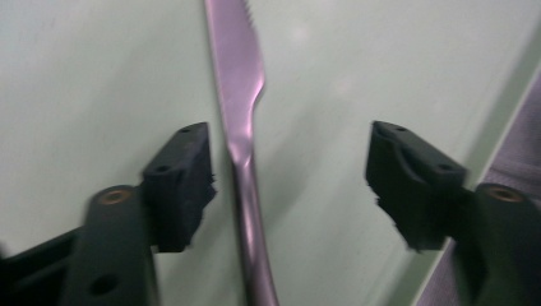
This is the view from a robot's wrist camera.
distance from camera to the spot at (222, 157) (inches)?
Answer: 4.9
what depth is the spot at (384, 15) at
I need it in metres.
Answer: 0.150
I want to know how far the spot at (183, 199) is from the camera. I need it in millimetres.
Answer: 73
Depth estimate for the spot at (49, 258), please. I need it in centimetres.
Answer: 6.2
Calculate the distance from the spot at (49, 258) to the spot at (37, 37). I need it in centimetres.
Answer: 9.3
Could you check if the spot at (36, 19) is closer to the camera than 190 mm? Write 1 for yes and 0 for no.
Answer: 1
